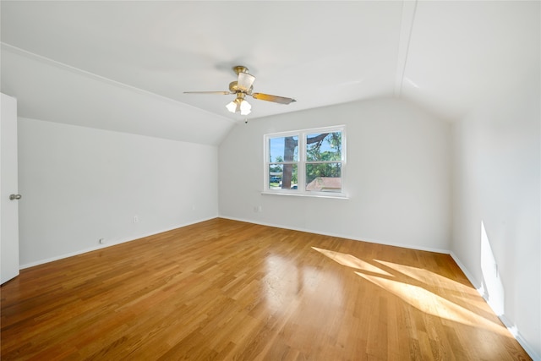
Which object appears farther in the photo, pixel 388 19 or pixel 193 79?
pixel 193 79

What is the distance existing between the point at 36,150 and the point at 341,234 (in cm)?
477

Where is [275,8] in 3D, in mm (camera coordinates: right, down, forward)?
(40, -1248, 1418)

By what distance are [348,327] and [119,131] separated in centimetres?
422

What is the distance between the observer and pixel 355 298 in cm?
193

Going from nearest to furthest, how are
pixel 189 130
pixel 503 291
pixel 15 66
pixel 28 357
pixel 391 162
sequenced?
pixel 28 357, pixel 503 291, pixel 15 66, pixel 391 162, pixel 189 130

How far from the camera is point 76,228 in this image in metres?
2.94

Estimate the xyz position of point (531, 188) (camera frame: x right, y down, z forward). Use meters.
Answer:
(1.81, 0.06, 1.36)

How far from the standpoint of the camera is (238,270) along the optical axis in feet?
8.12

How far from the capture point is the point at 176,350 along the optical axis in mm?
1368

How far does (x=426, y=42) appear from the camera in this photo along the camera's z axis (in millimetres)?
1649

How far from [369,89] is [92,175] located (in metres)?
4.45

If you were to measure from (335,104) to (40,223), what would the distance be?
15.8ft

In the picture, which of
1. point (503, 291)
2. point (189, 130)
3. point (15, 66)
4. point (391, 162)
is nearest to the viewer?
point (503, 291)

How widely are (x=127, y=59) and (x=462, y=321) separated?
3.96 metres

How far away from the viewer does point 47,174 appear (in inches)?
106

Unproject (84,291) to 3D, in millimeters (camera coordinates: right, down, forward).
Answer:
(-1939, 1152, 2039)

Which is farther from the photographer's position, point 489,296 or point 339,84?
point 339,84

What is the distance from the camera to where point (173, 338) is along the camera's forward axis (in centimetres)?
147

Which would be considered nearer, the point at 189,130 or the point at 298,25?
the point at 298,25

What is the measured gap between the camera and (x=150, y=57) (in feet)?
6.64

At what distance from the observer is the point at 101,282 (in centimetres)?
220

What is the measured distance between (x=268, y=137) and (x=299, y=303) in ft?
11.3
